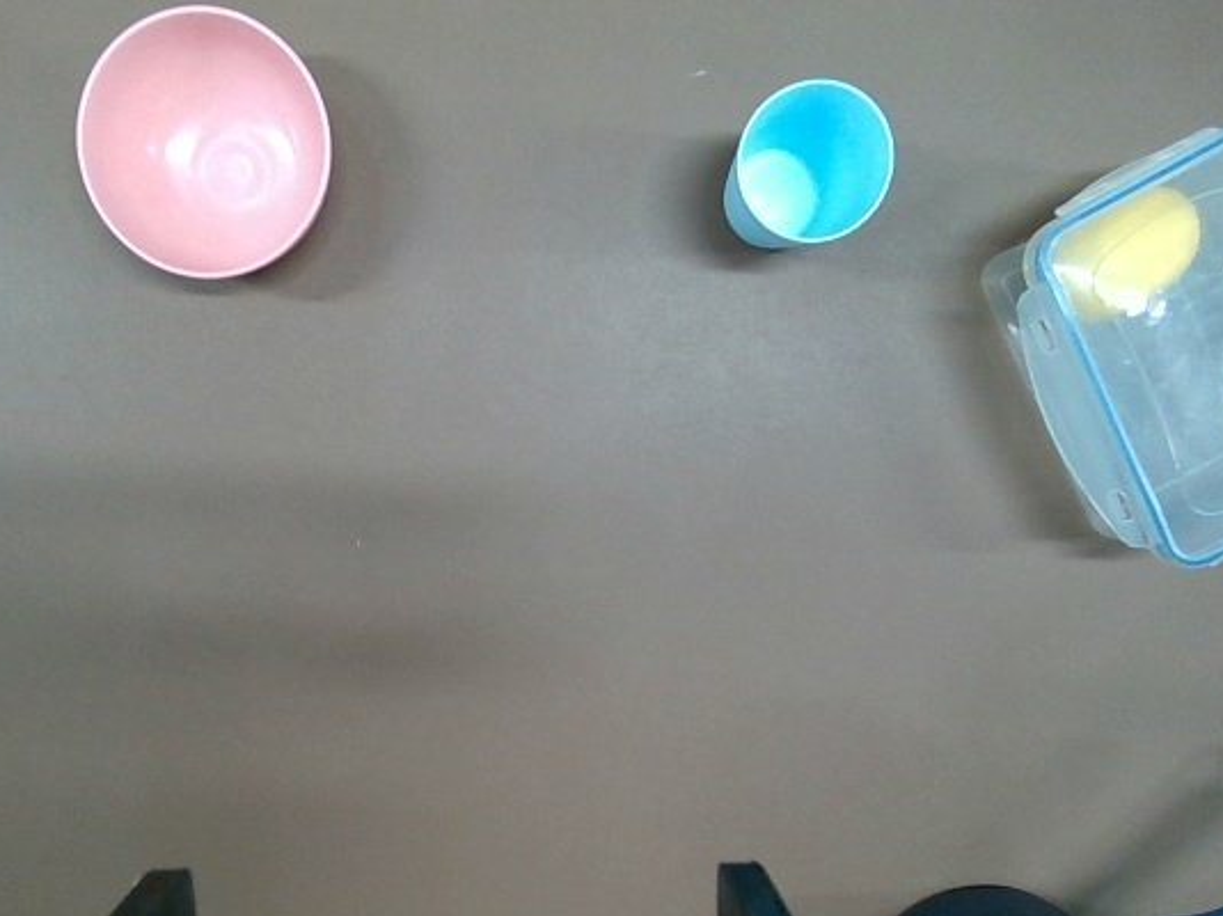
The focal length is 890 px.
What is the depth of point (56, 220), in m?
0.516
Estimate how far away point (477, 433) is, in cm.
53.2
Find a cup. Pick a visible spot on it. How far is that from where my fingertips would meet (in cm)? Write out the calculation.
Where the fingertips would meet: pixel (460, 876), depth ≈ 16.4 cm
Cup: pixel (811, 172), depth ≈ 49.2 cm
Ahead = object depth − fingertip depth = 49.2 − 16.4 = 32.8 cm
Right of the fingertips ≈ 17.5 cm
Down from the fingertips ≈ -27.2 cm
Straight-line distance = √(ahead² + right² + down²) = √(32.8² + 17.5² + (-27.2)²) = 46.1 cm
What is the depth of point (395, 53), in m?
0.496
